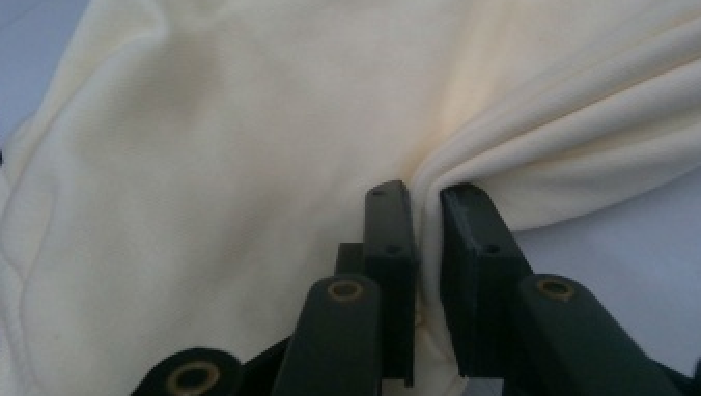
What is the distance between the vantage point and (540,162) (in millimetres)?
97

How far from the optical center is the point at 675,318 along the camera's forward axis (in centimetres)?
9.9

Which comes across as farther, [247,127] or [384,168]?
[247,127]

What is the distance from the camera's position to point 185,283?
0.380 feet

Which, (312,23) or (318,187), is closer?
(318,187)

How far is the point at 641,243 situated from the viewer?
106mm

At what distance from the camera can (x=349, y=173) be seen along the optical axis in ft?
0.382

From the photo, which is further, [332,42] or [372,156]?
[332,42]

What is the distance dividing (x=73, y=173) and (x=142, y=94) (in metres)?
0.030

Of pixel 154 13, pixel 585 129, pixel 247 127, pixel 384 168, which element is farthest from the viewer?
pixel 154 13

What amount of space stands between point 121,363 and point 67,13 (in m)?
0.163

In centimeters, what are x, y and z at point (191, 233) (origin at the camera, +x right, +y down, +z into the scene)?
(-4.2, 0.9, 12.2)

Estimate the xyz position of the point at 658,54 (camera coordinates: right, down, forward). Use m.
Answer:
(0.065, -0.030, 0.091)

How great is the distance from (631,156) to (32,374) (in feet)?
0.481

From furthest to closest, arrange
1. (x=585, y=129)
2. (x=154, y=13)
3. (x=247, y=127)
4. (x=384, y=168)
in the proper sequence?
(x=154, y=13)
(x=247, y=127)
(x=384, y=168)
(x=585, y=129)

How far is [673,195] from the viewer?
0.304 feet

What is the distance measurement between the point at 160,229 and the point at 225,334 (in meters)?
0.036

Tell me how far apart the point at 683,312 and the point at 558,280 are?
2.12 inches

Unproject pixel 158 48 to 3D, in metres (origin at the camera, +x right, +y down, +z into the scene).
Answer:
(-0.061, -0.048, 0.147)

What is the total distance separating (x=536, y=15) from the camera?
4.65 inches

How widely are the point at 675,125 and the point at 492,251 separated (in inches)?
2.07

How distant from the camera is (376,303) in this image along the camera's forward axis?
67 millimetres

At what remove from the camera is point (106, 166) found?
0.444ft
